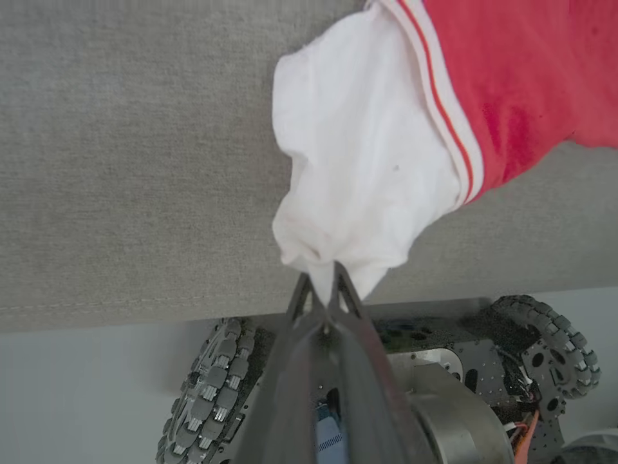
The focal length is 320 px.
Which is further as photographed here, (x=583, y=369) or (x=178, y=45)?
(x=583, y=369)

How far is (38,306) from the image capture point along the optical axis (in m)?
0.173

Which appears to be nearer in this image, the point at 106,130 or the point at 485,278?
the point at 106,130

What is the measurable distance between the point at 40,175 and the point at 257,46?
0.116 meters

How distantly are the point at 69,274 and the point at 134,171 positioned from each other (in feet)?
0.221

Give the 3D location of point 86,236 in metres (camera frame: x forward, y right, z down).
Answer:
(0.160, -0.110, 0.002)

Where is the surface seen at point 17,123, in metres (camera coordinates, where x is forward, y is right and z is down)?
(0.139, -0.129, -0.048)

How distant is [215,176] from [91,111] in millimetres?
60

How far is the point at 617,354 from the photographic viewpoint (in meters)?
0.700

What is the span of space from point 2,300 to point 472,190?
244 millimetres

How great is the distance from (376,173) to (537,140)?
89 mm

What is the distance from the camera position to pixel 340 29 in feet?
0.423

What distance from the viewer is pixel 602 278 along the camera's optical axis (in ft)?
0.726

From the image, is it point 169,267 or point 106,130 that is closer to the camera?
point 106,130

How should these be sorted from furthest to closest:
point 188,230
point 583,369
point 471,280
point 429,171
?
point 583,369, point 471,280, point 188,230, point 429,171

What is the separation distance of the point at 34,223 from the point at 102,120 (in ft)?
0.204

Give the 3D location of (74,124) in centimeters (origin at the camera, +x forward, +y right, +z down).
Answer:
(14.2, -10.5, -4.8)

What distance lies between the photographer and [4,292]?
16.7 centimetres

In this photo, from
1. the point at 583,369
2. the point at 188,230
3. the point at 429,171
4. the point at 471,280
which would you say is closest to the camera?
the point at 429,171

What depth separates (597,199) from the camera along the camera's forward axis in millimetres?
191

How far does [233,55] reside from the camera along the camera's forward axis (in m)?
0.139

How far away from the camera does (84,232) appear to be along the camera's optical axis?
0.160m

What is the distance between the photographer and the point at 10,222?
153 millimetres
